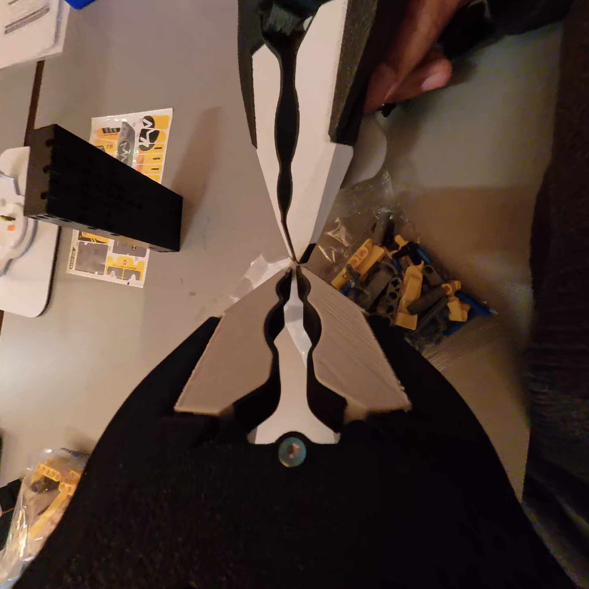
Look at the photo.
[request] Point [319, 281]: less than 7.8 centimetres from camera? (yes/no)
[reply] no
